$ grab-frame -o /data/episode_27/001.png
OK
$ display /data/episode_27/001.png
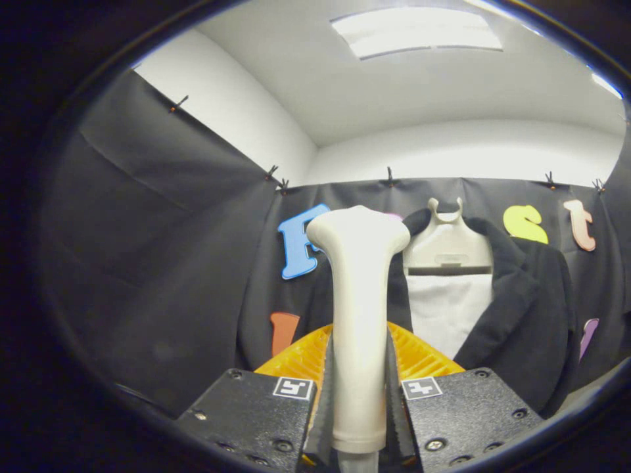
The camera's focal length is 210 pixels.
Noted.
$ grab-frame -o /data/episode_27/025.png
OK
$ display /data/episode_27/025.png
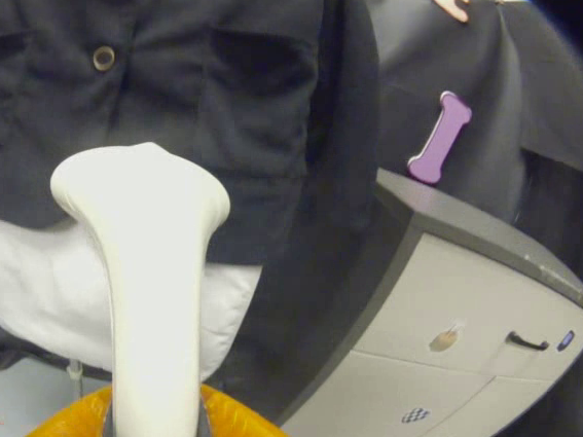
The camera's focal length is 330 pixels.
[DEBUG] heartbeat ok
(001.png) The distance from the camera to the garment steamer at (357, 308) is 12 cm.
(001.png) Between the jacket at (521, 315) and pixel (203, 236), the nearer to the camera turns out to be the jacket at (521, 315).
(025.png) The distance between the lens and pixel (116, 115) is 24 cm.
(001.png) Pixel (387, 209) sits 85 cm from the camera.
